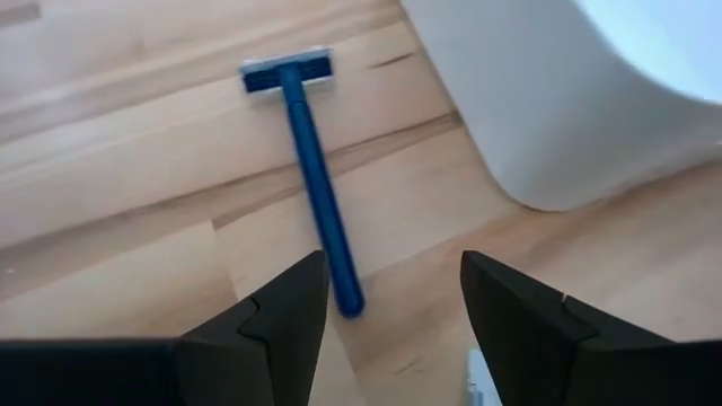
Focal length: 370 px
| depth to point x=632, y=120 | 8.6 cm |
| point x=610, y=221 ↔ point x=254, y=88 distance | 16.3 cm |
| Euclidean distance point x=149, y=24 to point x=465, y=384 | 21.7 cm |
| point x=149, y=24 z-depth | 18.2 cm |
| point x=151, y=166 distance from viewpoint | 15.4 cm |
| point x=254, y=88 camera distance | 16.3 cm |
| point x=465, y=384 range from camera | 12.5 cm |
